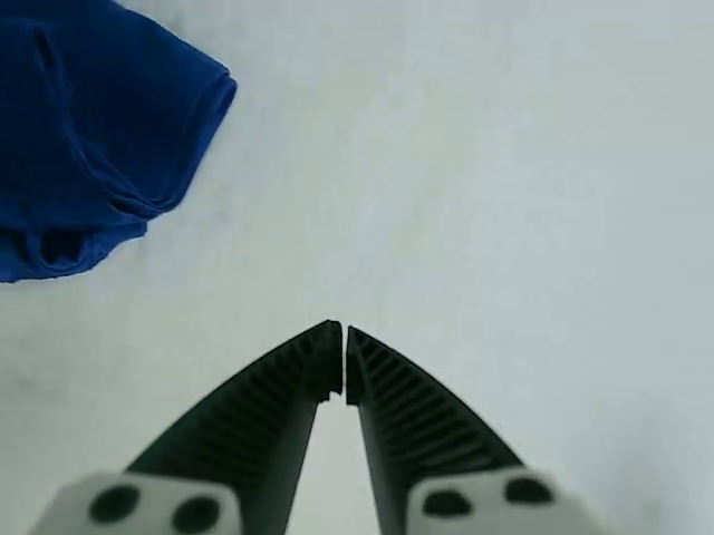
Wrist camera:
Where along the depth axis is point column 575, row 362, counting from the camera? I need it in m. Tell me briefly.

About 0.279 meters from the camera.

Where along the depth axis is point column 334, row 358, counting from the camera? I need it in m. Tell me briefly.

About 0.127 meters from the camera.

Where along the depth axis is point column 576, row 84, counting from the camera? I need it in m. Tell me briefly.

About 0.263 meters from the camera.

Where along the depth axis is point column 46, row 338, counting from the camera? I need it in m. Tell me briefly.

About 0.215 meters from the camera.

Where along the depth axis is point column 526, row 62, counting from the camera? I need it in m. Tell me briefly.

About 0.255 meters from the camera.

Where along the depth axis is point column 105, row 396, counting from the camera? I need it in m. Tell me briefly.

About 0.223 meters from the camera.

